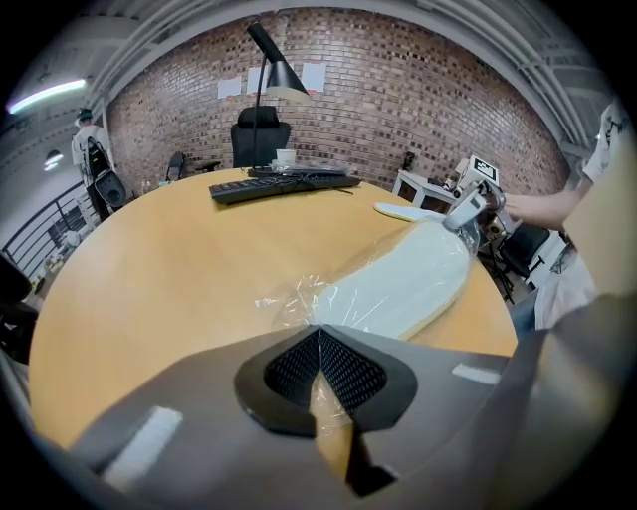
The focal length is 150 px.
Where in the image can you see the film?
(298, 298)

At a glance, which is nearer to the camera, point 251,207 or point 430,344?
point 430,344

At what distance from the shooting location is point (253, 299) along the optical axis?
132 mm

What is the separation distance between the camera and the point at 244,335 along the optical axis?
0.11 m

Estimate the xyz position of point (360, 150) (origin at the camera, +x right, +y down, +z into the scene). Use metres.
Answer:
(0.426, -1.029, 1.302)

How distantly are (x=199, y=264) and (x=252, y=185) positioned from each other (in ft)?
0.69

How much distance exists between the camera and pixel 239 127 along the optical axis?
37.17 inches

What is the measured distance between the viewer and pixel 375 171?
1410mm

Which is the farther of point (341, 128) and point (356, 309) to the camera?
point (341, 128)

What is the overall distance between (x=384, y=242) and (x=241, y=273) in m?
0.21

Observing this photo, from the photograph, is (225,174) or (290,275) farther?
(225,174)

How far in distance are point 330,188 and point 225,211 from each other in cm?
28.8

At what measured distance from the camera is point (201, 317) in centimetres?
10.9

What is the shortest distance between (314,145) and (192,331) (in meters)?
1.69

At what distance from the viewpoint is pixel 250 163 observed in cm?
109.0

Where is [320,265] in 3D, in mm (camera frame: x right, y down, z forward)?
(3, 14, 176)

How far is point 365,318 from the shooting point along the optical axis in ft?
0.42

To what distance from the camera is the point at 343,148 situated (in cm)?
131.3
